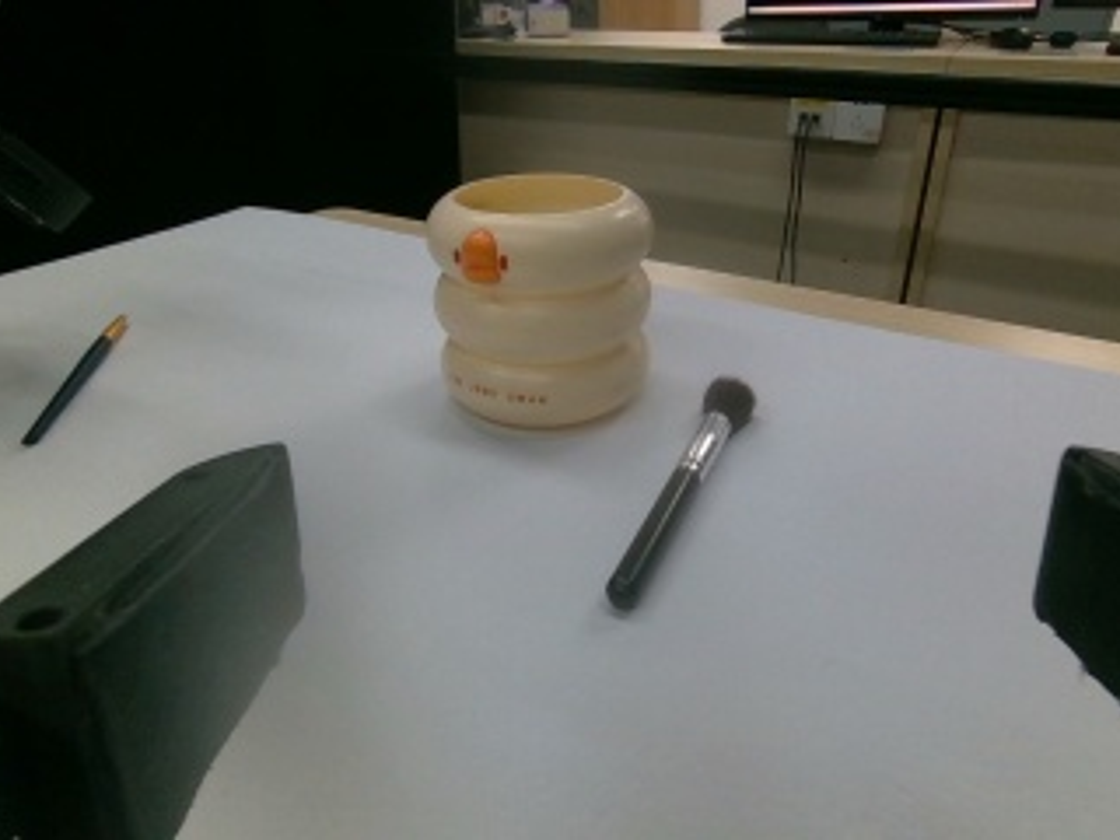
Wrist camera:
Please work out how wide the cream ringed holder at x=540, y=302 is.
I'd estimate 9.7 centimeters.

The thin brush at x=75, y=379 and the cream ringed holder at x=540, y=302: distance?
Just about 26.2 centimeters.

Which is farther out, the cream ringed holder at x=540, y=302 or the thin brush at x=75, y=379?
The thin brush is further.

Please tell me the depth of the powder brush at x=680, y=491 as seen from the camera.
That's 29.6 centimeters.

